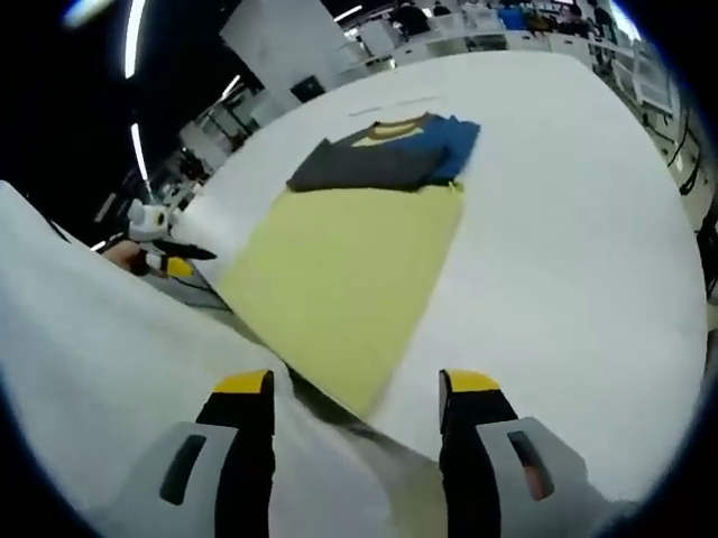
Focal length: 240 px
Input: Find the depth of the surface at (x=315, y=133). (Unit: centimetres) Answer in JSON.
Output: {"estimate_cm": 63.8}
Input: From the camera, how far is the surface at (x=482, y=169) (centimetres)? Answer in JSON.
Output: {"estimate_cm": 23.0}
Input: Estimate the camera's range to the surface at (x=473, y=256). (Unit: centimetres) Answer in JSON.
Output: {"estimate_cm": 18.4}
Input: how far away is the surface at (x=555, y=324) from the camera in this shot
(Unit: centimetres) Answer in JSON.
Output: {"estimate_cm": 11.9}
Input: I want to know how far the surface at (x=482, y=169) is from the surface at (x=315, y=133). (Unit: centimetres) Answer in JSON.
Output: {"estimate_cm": 57.3}
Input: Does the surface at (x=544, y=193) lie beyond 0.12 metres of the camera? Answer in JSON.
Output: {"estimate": true}
